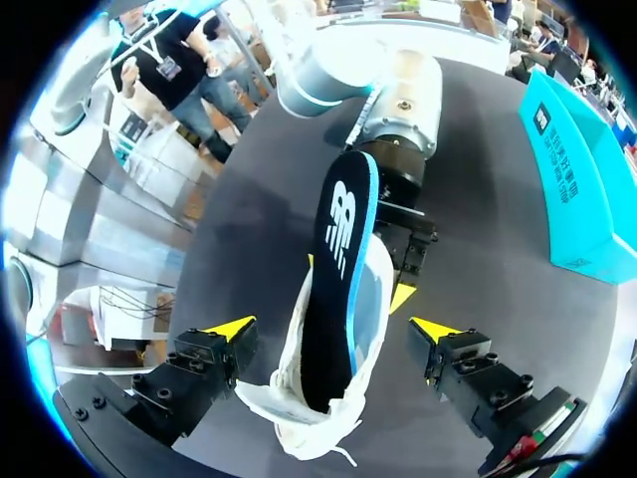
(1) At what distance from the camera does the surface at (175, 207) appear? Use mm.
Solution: 875 millimetres
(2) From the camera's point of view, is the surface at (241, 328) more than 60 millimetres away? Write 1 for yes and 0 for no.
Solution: 1
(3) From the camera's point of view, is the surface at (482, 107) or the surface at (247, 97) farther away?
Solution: The surface at (247, 97)
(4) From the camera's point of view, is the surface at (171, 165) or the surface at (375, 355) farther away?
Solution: The surface at (171, 165)
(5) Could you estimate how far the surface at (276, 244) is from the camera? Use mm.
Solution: 305 millimetres
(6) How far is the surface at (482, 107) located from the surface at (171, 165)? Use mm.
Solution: 1243 millimetres
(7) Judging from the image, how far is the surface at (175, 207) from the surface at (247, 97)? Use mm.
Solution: 1424 millimetres
